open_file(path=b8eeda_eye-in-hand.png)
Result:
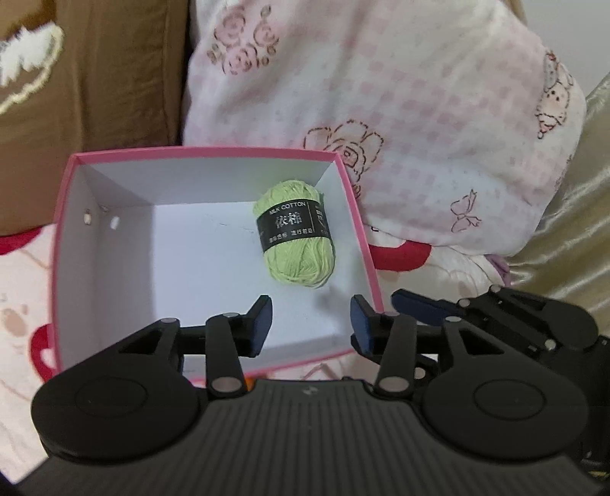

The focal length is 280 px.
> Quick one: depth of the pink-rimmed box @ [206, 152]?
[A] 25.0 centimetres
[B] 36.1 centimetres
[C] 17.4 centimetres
A
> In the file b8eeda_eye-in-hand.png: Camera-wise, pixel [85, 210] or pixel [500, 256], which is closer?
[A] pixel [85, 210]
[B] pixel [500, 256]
A
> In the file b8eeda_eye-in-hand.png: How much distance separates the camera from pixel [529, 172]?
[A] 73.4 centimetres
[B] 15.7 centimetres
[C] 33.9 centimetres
C
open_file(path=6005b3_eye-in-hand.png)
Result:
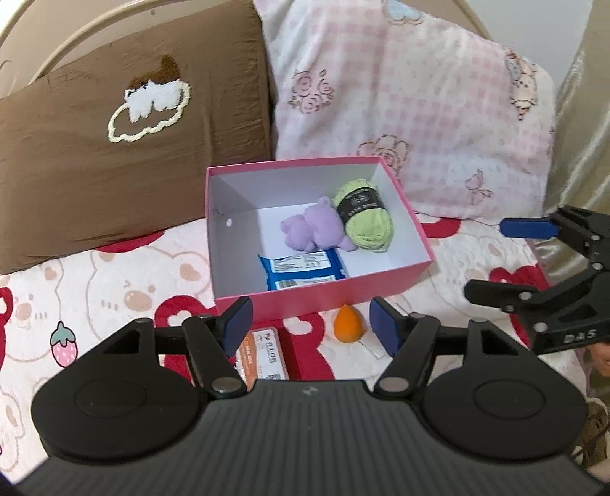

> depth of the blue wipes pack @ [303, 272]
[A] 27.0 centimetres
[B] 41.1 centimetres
B
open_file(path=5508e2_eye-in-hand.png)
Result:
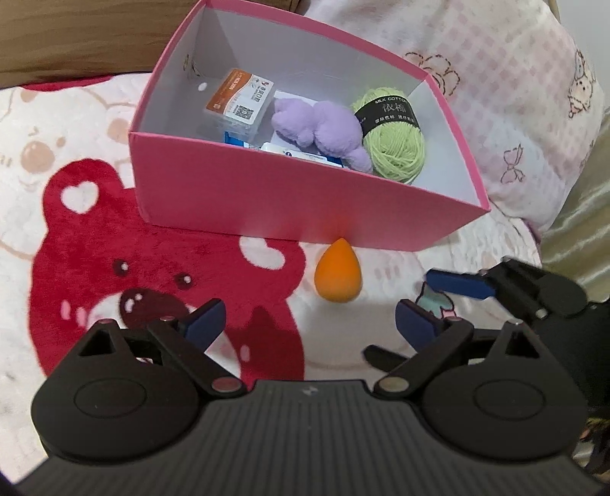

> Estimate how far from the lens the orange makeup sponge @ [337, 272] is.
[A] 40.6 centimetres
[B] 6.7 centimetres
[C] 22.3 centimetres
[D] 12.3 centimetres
C
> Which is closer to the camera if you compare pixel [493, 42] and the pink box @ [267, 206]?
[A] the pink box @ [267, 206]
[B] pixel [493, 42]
A
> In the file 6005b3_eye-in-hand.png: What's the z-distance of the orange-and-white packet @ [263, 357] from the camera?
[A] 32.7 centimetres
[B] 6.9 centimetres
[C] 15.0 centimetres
A
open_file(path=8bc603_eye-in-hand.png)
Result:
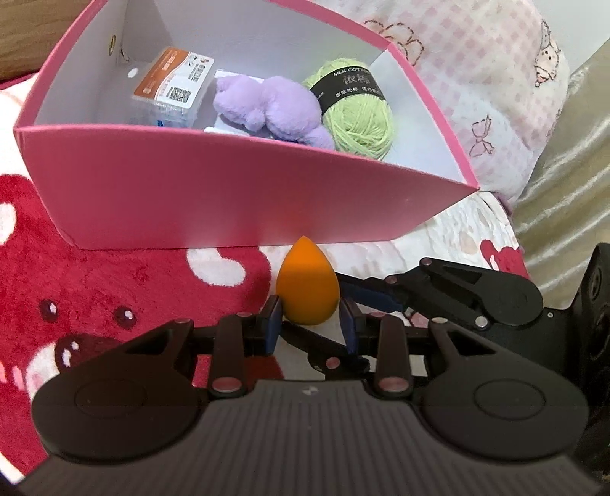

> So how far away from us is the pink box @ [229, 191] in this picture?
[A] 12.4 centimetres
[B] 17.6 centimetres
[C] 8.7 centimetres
A
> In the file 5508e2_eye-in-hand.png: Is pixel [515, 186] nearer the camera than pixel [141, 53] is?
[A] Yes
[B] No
B
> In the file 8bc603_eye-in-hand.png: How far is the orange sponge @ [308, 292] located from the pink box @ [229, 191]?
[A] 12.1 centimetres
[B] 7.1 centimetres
B
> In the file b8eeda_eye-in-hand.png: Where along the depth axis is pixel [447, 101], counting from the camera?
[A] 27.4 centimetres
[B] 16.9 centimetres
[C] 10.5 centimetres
A
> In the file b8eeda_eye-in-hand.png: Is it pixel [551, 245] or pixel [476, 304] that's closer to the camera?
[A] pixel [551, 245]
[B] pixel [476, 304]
B
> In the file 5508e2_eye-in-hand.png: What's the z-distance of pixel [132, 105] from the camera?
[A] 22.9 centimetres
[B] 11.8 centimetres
A
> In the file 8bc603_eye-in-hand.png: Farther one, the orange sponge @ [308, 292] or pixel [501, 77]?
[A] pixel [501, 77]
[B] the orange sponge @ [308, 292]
A
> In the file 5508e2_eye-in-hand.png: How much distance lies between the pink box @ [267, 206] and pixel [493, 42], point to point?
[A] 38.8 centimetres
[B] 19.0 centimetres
A
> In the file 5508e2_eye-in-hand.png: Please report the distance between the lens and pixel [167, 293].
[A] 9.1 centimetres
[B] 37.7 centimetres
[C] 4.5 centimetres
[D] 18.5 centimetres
D
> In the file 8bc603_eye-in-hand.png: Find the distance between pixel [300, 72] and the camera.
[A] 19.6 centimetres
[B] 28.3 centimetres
B
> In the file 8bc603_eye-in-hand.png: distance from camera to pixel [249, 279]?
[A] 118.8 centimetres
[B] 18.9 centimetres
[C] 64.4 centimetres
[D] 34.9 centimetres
B
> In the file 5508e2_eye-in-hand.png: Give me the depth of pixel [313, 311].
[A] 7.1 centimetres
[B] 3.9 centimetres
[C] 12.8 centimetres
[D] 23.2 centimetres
D
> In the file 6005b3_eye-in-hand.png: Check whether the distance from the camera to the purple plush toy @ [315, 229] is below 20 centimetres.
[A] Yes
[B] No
B
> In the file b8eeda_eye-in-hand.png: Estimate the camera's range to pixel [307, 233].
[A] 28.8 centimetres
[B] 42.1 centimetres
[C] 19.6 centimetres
A
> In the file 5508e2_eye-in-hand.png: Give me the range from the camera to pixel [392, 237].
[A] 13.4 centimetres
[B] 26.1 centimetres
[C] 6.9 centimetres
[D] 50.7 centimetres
B
